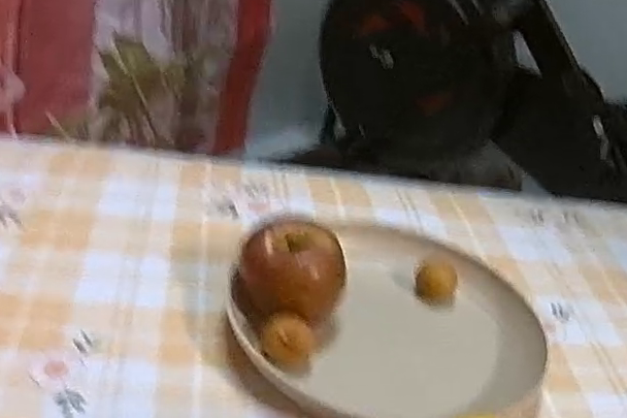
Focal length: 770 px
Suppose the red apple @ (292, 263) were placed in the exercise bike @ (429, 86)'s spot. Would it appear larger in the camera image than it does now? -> no
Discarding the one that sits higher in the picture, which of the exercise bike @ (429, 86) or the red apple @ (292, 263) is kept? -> the red apple
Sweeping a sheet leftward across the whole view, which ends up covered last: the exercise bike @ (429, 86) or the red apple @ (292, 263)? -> the red apple
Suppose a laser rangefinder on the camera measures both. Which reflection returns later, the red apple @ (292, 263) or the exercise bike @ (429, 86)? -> the exercise bike
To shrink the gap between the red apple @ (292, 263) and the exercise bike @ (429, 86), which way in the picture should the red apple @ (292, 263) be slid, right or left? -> right
